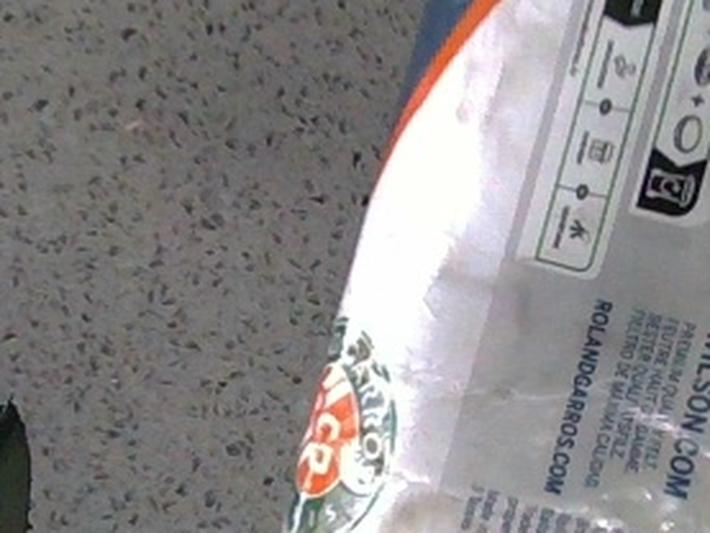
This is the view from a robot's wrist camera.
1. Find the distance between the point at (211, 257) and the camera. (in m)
Around 0.208 metres.
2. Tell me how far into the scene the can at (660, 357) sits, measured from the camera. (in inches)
Around 4.5 inches.
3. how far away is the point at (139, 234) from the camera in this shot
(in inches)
Looks like 8.4 inches.
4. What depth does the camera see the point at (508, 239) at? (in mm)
Looks like 120 millimetres.
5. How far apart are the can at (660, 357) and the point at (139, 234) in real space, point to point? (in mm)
approx 127 millimetres
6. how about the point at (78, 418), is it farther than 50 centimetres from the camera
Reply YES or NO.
NO
